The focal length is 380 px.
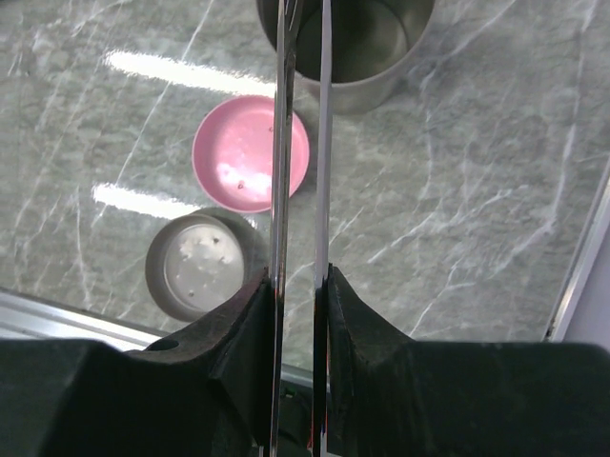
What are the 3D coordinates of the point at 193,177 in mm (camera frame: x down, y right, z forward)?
(-52, -125, 396)

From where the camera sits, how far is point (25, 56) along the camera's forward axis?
39.4 cm

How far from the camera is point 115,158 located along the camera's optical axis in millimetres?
403

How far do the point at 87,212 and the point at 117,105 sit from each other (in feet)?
0.41

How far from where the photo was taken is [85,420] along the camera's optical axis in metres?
0.03

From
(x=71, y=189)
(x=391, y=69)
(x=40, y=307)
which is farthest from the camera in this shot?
(x=40, y=307)

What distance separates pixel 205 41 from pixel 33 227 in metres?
0.29

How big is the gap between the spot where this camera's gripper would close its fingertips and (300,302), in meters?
0.27

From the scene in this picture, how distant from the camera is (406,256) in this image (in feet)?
1.26

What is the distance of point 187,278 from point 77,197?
0.15 meters

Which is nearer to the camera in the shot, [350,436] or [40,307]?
[350,436]

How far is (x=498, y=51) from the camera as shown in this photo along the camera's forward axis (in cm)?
33.7

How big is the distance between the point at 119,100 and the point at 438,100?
1.062ft

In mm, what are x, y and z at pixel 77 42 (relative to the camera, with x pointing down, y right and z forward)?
(-191, -243, 384)

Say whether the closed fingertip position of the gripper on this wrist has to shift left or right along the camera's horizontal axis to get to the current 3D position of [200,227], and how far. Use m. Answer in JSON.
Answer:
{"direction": "left", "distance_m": 0.115}

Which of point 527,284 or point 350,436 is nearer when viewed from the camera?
point 350,436

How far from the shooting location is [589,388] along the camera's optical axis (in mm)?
31

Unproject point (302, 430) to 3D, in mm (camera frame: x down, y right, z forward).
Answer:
(208, -10, 378)

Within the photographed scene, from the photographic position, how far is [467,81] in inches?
13.60

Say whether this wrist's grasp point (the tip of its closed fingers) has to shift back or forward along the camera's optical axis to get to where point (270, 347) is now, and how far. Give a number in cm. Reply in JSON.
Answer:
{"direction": "back", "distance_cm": 2.2}

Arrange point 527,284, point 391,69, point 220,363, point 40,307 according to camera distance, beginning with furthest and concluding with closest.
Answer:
point 40,307 → point 527,284 → point 391,69 → point 220,363

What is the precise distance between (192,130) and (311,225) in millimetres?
157

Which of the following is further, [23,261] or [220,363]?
[23,261]

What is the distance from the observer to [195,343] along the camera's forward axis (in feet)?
0.24

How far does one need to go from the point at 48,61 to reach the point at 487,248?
0.49 meters

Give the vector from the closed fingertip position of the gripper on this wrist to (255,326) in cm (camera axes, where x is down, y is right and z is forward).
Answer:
(0.9, -1.0, -4.7)

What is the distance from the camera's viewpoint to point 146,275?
388 mm
